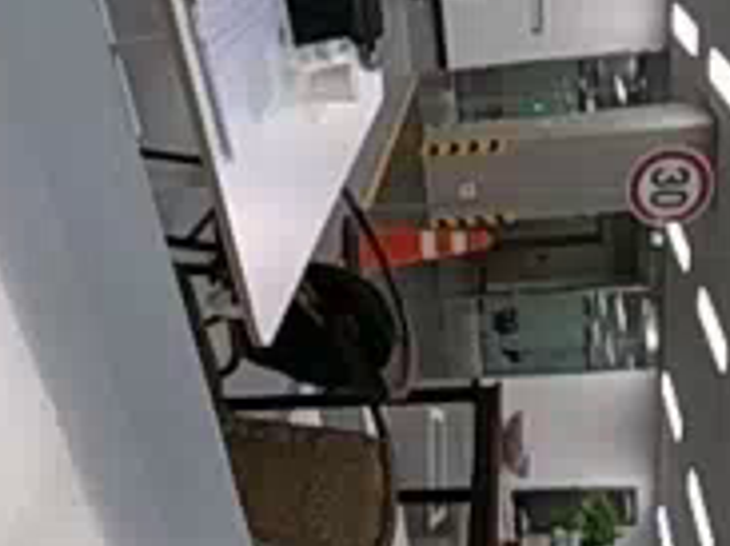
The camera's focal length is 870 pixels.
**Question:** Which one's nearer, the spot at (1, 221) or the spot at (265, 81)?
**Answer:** the spot at (1, 221)

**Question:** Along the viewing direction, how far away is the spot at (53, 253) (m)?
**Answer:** ~0.39 m

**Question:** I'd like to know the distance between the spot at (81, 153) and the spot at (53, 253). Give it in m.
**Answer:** ~0.05 m

